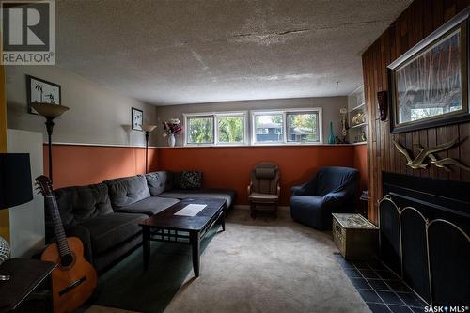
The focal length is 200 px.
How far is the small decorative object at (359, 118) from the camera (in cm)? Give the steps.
Edges: (351, 120), (365, 120)
True size: about 25.0 cm
Size in the image = 365 - 351 = 14 px
Depth = focal length * true size / size in the image = 200 * 25.0 / 14 = 357.1 cm
